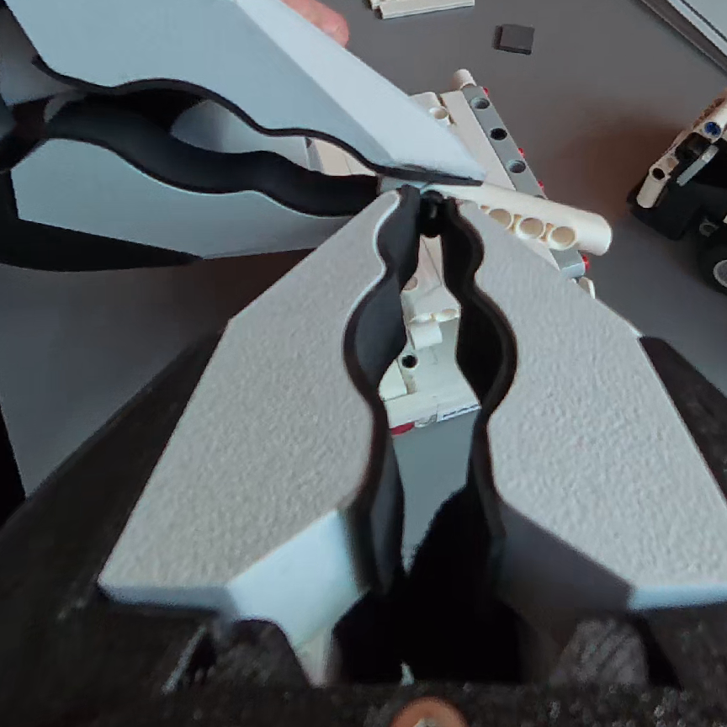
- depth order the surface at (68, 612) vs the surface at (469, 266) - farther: surface at (469, 266)
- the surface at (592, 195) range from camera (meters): 0.27
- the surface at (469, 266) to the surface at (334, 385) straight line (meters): 0.04
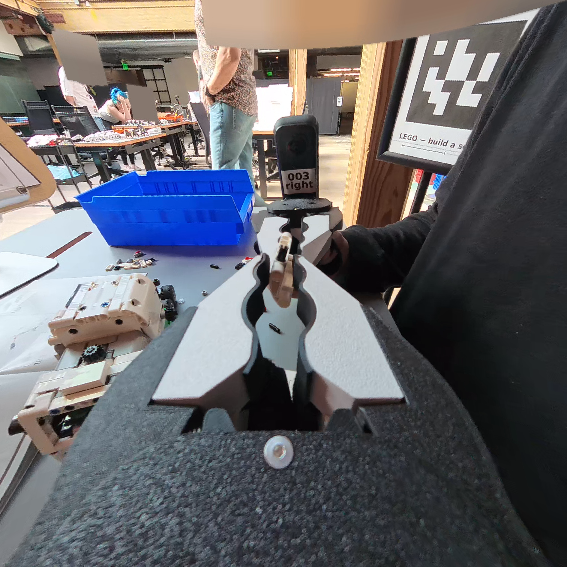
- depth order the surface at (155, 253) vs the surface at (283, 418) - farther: surface at (155, 253)
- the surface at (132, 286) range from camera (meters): 0.22
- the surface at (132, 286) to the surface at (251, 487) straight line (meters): 0.22
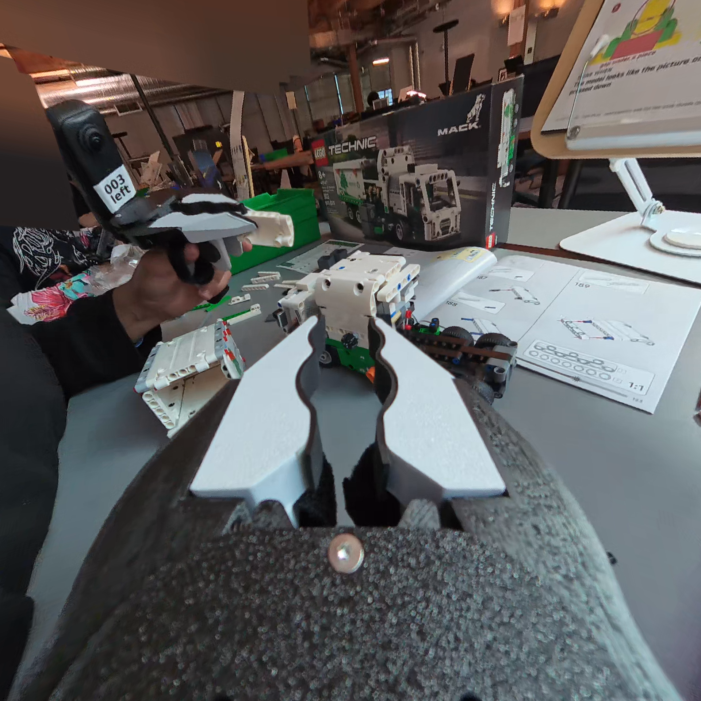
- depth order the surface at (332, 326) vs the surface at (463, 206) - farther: surface at (463, 206)
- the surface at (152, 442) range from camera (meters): 0.27
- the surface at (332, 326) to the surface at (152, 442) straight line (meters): 0.20
